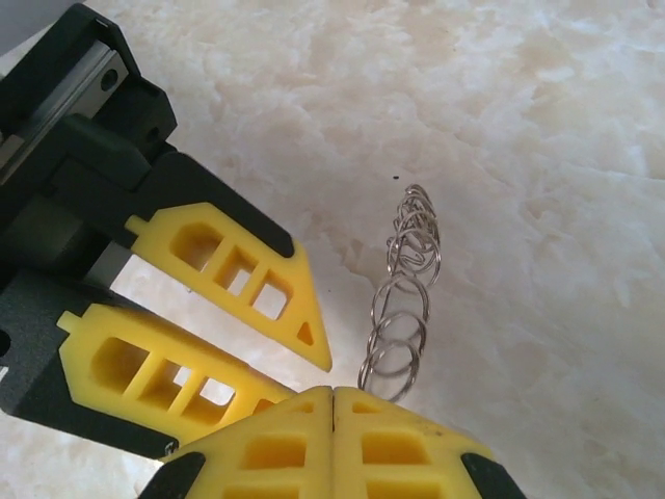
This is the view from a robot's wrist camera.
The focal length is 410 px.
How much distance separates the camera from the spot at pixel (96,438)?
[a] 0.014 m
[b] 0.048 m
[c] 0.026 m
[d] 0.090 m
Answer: d
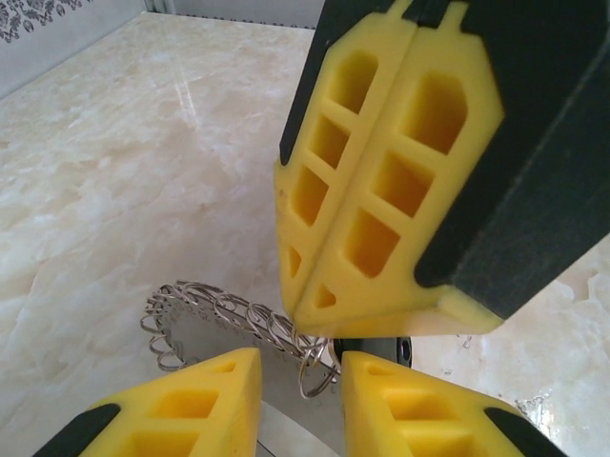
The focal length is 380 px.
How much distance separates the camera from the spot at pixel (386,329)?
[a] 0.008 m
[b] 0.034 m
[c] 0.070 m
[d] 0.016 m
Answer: c
